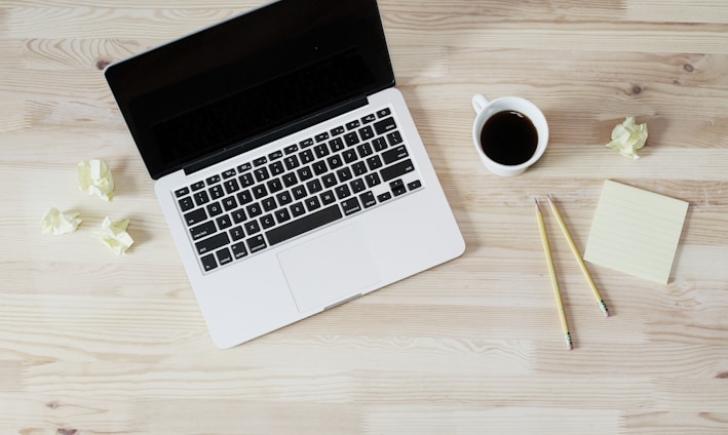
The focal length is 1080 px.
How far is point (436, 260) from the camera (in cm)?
128.1
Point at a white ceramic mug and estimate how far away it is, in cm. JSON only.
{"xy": [508, 106], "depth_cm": 127.8}
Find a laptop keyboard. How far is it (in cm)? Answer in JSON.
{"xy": [298, 190], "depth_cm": 128.6}
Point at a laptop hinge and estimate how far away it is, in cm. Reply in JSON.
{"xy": [275, 134], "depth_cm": 130.1}
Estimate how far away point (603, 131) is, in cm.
132.3
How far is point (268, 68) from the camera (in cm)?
127.1
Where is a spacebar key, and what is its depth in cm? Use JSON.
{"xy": [304, 225], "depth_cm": 128.1}
